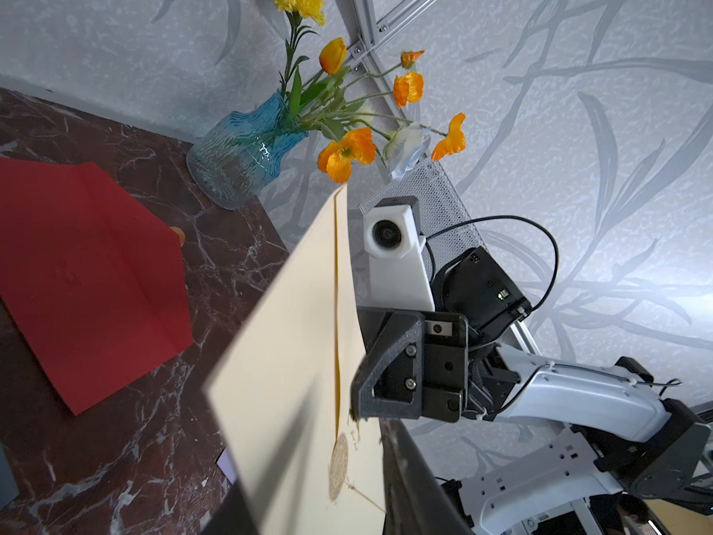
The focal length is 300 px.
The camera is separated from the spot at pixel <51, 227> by 256 mm.
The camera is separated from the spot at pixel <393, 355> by 182 mm.
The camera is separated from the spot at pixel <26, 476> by 178 mm.
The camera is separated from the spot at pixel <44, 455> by 189 mm.
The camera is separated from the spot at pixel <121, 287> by 291 mm.
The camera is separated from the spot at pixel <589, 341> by 727 mm.
